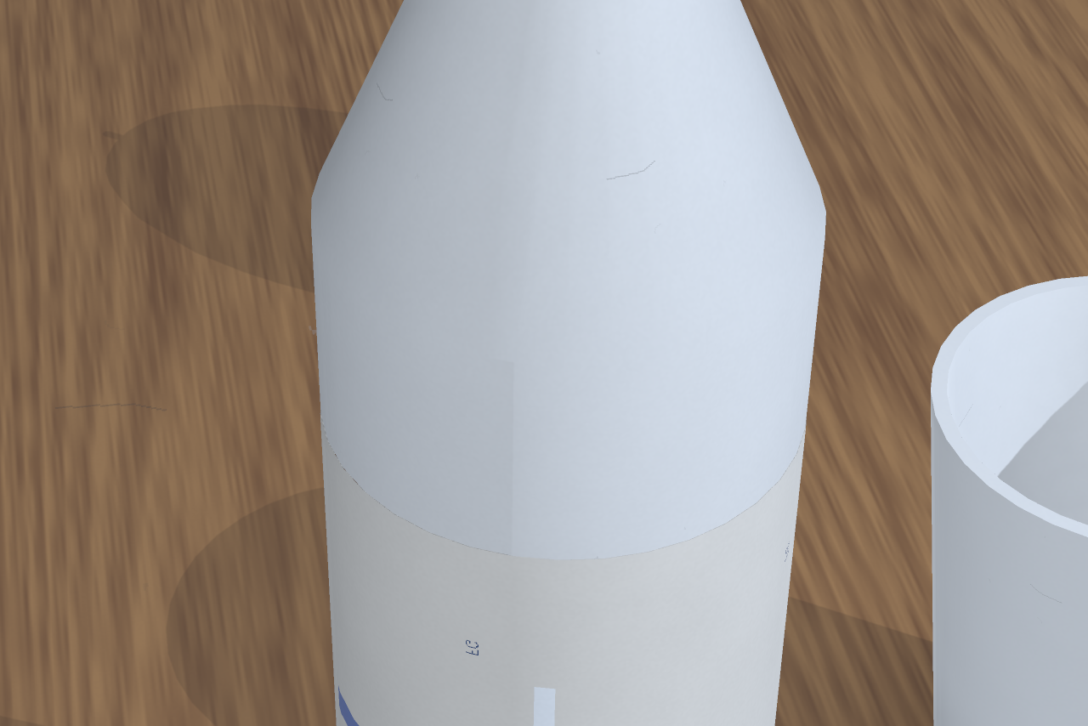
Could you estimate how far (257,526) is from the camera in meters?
0.593

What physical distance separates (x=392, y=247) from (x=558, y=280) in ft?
0.082

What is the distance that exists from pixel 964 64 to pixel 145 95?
0.242 metres

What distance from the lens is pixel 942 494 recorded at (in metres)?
0.474

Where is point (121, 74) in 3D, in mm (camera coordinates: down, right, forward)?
(-85, -124, 746)

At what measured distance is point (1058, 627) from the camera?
1.512 ft

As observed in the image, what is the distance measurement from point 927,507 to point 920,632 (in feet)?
0.140

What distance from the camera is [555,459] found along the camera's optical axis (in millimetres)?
355

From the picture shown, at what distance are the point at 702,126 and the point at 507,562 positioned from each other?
7.2cm

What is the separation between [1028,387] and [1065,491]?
0.098ft

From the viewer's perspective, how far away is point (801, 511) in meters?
0.601

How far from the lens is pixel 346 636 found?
0.407 meters

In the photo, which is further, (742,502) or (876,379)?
(876,379)

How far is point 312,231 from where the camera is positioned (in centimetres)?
36.9

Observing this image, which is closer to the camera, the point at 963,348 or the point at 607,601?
the point at 607,601

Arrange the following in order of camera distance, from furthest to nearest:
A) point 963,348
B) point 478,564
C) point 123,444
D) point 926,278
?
point 926,278 > point 123,444 > point 963,348 > point 478,564

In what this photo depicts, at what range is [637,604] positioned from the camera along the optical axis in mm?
375

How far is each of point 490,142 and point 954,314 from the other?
34.2 centimetres

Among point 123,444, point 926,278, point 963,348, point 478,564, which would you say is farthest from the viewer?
point 926,278

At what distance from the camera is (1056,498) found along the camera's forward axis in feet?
1.724

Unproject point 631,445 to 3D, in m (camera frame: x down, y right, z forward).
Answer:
(0.011, 0.012, 0.355)

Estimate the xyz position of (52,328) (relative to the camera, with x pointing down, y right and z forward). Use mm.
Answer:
(-9, -126, 651)
